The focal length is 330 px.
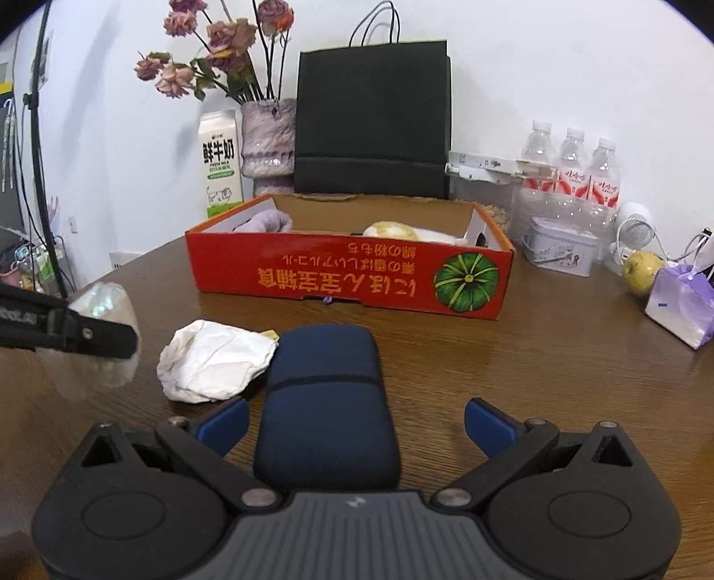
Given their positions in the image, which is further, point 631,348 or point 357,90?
point 357,90

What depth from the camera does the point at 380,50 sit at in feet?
1.240

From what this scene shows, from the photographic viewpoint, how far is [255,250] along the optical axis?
0.996 ft

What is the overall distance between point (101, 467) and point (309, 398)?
12.3 cm

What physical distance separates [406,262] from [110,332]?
0.232 m

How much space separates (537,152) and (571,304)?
28.6 cm

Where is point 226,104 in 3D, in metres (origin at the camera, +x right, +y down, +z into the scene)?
(-0.309, -0.508, 0.609)

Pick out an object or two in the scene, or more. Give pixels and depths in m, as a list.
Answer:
- blue case (326,402): 0.168 m

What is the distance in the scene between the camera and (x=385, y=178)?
1.569 ft

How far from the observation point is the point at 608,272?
1.430 ft

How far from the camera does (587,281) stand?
397 mm

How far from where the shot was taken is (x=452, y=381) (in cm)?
22.7

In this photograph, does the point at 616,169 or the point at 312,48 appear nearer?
the point at 616,169

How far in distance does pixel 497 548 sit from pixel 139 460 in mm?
77

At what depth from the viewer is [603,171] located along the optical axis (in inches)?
15.63

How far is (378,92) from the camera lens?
414 millimetres

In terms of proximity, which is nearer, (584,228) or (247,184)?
(584,228)

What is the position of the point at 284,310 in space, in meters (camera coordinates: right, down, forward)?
(-0.069, -0.011, 0.310)
